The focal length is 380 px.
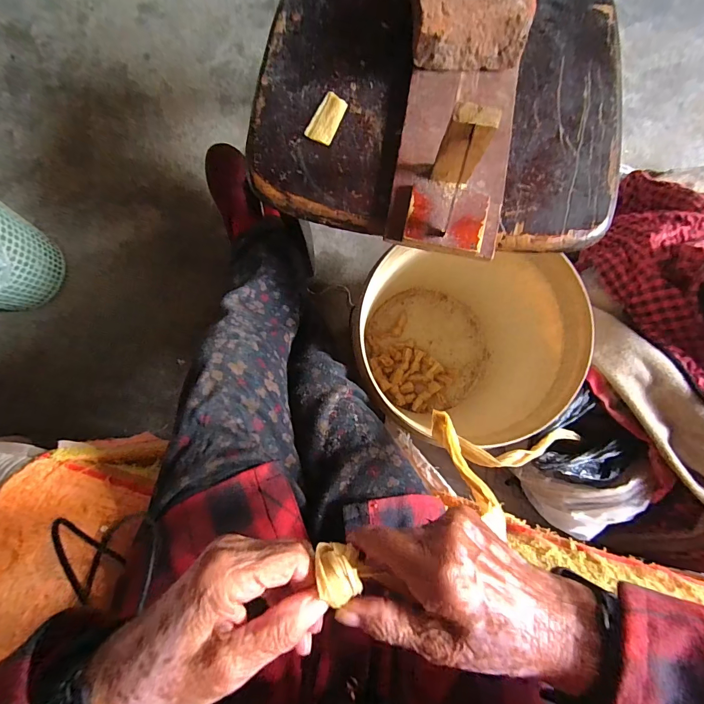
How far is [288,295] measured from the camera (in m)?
0.55

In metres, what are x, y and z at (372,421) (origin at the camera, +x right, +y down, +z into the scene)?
(0.025, 0.083, 0.455)

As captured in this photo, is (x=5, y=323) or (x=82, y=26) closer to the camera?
(x=5, y=323)

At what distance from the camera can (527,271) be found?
0.58 meters

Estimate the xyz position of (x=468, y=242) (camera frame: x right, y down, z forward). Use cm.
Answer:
(12.2, -11.5, 40.0)

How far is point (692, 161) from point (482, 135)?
92.1cm

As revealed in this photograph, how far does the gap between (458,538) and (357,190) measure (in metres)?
0.36

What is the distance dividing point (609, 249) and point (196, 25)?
106.1 cm

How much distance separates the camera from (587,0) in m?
0.46

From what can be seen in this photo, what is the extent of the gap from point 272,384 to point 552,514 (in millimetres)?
468

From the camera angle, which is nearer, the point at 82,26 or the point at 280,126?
the point at 280,126

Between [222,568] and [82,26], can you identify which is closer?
[222,568]

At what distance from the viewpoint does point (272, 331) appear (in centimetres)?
48.7

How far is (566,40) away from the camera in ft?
1.49

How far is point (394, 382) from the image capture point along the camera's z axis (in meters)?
0.78

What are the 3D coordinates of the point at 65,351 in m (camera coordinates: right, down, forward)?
(-0.639, -0.002, 0.855)

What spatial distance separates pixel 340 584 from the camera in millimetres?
209

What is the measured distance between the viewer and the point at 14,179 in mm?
884

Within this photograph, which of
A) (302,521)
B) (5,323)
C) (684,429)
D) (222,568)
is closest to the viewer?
(222,568)

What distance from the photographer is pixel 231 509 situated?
370 mm

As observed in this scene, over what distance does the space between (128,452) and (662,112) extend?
132.9 centimetres

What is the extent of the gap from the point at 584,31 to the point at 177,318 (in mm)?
840

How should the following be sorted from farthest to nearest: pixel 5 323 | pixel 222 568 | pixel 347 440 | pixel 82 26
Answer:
pixel 82 26 → pixel 5 323 → pixel 347 440 → pixel 222 568
